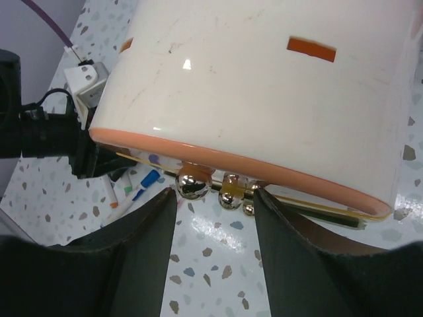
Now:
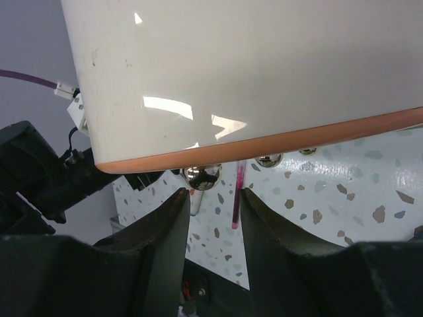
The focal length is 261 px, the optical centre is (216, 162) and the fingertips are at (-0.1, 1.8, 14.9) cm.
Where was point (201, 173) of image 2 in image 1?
[194, 184]
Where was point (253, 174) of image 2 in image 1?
[185, 212]
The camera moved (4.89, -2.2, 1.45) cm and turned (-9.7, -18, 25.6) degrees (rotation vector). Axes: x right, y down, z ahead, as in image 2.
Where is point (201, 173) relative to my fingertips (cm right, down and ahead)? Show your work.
In image 1: (194, 184)
Lens distortion: small
With the camera's turn undone = (194, 184) rotated by (9.7, 18, -25.6) degrees = (277, 130)
Parallax in x = 277 - 201 = 76 px
Pixels from centre = 277 - 216 = 61 px
Depth = (focal length * move right - pixels from centre * move ahead) / parallax = (261 * 4.89 - 61 * 1.45) / 76 = (1276.29 - 88.45) / 76 = 1187.84 / 76 = 15.6 cm
Right of the camera = (x - centre x) * depth / focal length = (201 - 216) * 15.6 / 261 = -0.9 cm
Down from the camera = (y - centre y) * depth / focal length = (173 - 162) * 15.6 / 261 = 0.7 cm
From the fingertips = (right, down, depth) - fingertips = (-0.9, 0.7, 15.6) - (-0.1, 1.8, 14.9) = (-0.8, -1.1, 0.7) cm
Between the fingers? maybe
